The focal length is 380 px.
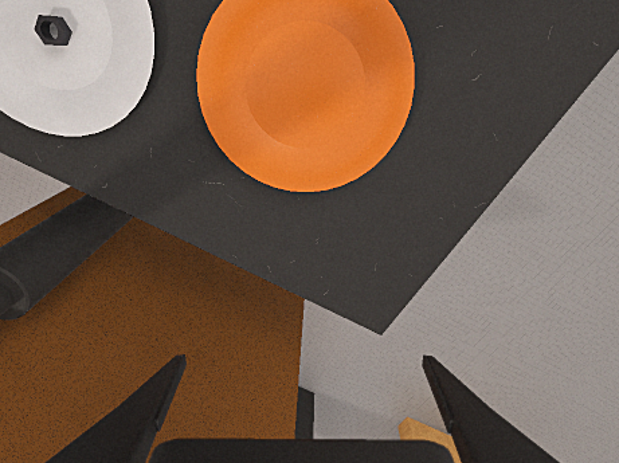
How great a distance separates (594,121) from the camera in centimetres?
113.5

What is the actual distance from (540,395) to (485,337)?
1.332 feet

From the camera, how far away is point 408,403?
5.447 feet

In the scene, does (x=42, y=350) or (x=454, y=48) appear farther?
(x=42, y=350)

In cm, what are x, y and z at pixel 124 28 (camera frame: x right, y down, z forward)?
(-18.0, -19.7, 36.5)

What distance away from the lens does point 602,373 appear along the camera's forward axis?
1552 mm

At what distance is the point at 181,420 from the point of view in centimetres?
58.6

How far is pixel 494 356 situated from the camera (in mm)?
1532

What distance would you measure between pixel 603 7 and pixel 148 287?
0.796m

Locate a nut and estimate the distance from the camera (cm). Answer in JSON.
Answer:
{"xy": [46, 34], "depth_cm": 36.7}

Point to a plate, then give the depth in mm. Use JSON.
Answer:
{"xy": [305, 77], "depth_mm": 384}

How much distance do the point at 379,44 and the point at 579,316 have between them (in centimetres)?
150.0

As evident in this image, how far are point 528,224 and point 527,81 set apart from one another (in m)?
1.041

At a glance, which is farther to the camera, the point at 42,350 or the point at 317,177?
the point at 42,350

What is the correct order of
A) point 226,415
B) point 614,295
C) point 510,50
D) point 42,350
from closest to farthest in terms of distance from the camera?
point 510,50, point 42,350, point 226,415, point 614,295

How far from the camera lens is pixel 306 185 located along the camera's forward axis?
1.387ft

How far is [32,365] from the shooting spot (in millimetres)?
538

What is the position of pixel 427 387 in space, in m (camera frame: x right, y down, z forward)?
(0.491, 0.649, 1.616)

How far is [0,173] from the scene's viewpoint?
4.139 ft
